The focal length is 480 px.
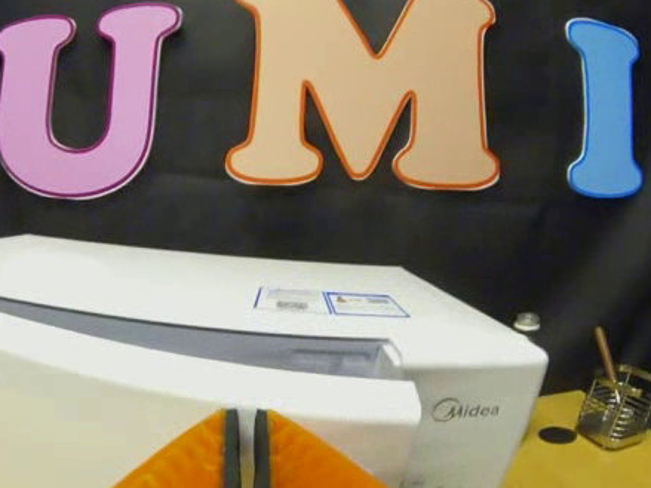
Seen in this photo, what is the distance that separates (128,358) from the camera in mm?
153

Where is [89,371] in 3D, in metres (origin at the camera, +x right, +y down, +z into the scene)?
(-0.077, 0.051, 0.141)

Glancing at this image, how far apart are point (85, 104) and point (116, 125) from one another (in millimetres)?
65

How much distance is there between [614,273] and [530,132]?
0.267 metres

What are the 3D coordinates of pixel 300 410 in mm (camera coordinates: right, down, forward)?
(-6, 60, 143)

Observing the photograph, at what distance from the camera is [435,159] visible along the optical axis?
548 mm

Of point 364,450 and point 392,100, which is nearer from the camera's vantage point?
point 364,450

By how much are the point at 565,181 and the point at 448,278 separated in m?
0.220

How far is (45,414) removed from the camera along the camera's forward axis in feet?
0.457

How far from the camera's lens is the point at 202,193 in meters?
0.541

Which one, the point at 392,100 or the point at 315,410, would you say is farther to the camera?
the point at 392,100

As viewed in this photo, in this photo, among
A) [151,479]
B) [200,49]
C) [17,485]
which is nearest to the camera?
[151,479]

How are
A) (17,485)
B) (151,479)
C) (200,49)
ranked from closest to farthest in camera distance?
(151,479), (17,485), (200,49)

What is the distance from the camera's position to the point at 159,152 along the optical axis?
537 mm

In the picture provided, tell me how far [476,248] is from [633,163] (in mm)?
294

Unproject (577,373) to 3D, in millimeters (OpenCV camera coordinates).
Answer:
(396, 229, 637)

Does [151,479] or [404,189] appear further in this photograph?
[404,189]

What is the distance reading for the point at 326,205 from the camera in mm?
546

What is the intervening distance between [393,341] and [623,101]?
0.607 metres

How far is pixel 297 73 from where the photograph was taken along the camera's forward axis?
517 mm

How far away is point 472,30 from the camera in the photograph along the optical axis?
531 millimetres

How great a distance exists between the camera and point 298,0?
19.93 inches
